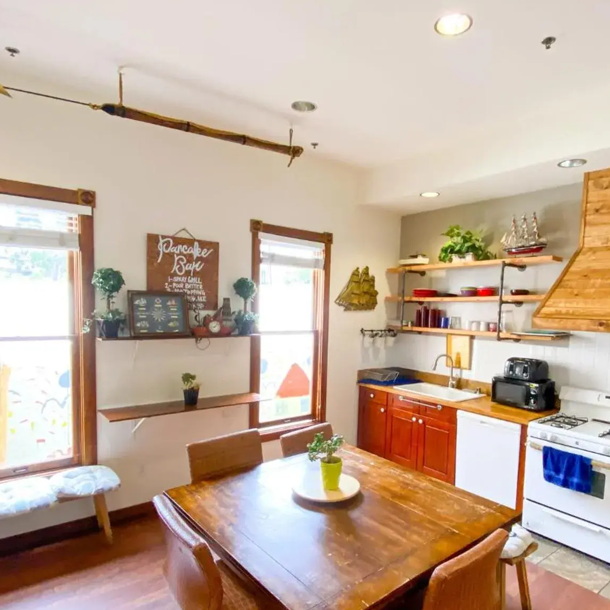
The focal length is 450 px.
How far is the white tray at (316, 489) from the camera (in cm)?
221.5
